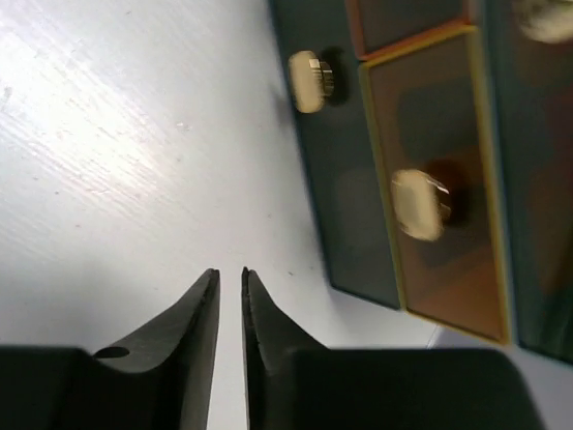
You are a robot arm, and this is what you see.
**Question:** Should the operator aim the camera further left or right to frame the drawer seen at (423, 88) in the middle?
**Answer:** Right.

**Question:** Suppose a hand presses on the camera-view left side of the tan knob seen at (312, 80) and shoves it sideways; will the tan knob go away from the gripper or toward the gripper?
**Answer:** Away from the gripper.

